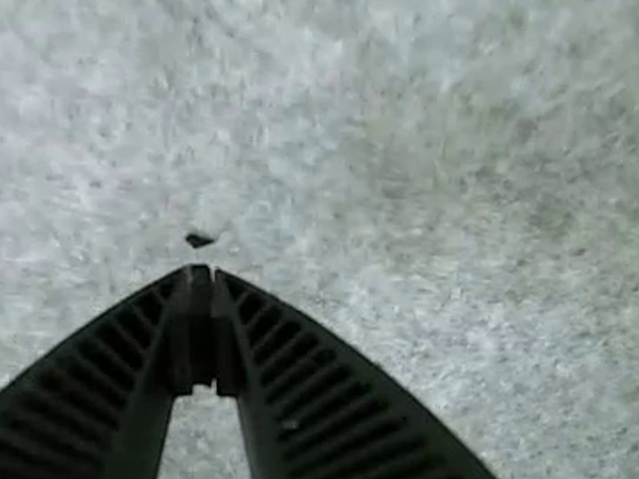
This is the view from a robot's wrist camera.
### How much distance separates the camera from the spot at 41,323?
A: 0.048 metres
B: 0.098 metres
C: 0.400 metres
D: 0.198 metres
D: 0.198 metres

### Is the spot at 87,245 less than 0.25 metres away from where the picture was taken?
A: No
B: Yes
B: Yes

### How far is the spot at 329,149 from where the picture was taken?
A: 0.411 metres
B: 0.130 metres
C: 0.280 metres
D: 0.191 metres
D: 0.191 metres

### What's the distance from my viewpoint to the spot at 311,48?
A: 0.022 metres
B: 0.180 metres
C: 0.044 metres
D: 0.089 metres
B: 0.180 metres

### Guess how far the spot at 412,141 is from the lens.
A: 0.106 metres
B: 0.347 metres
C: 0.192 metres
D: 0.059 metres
C: 0.192 metres

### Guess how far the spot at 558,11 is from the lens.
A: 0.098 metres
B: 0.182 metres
B: 0.182 metres

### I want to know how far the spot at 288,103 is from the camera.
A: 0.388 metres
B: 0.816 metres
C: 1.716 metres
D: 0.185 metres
D: 0.185 metres

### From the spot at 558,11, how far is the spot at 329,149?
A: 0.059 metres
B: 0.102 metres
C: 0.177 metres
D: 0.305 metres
A: 0.059 metres

